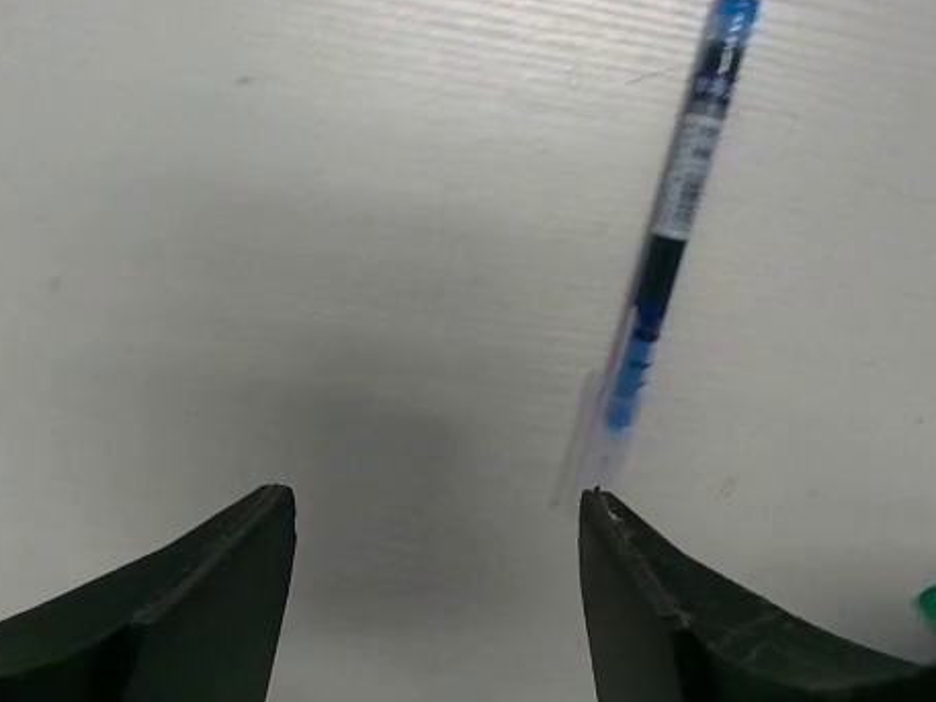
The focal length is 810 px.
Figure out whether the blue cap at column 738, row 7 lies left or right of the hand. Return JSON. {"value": "right"}
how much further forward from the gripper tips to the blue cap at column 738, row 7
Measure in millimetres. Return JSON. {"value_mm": 113}
